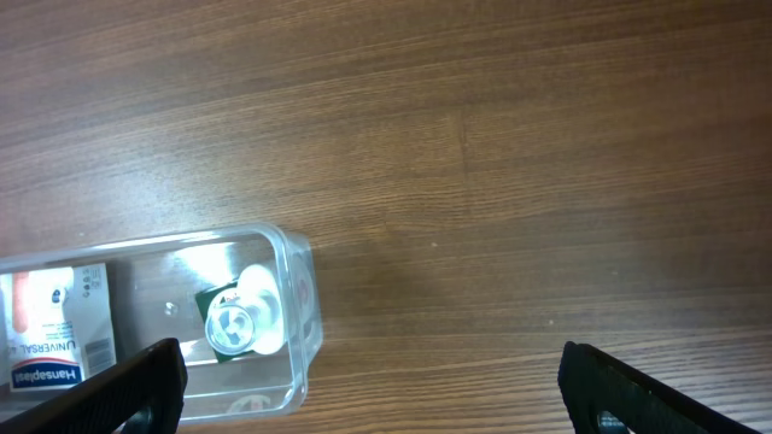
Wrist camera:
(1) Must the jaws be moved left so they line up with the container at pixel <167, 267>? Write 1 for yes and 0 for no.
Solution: 1
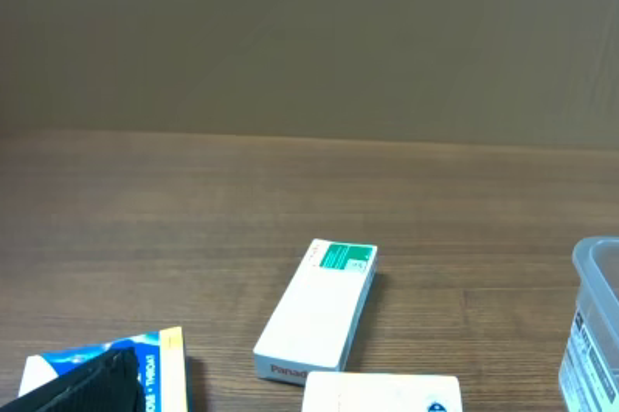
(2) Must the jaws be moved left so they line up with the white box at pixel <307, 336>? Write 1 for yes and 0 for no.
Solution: 1
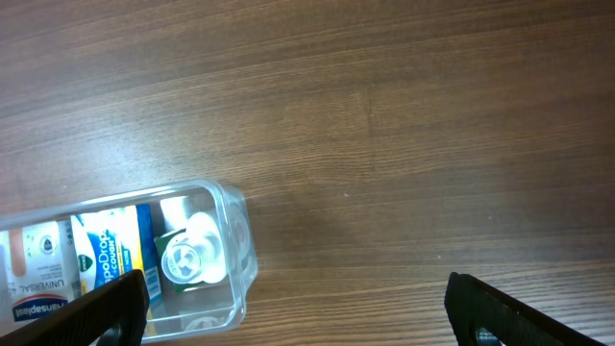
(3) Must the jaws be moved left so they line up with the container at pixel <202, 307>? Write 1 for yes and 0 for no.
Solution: 1
